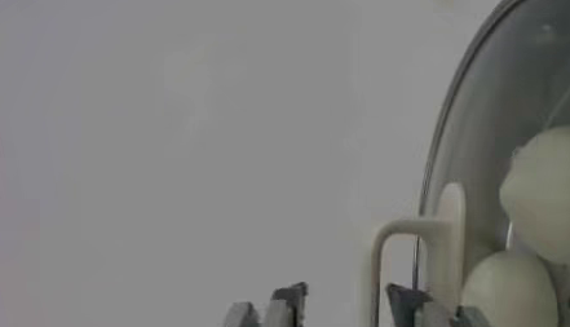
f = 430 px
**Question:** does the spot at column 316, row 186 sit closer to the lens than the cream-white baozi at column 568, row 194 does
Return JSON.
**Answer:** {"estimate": false}

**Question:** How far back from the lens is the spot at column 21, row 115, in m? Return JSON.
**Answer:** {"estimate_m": 0.582}

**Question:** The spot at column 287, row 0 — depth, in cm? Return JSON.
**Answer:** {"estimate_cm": 55.1}

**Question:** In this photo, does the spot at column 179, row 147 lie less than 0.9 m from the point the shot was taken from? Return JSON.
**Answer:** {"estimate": true}

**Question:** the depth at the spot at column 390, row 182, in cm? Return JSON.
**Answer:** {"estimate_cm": 52.7}

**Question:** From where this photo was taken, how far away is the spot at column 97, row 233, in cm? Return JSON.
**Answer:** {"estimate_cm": 55.8}

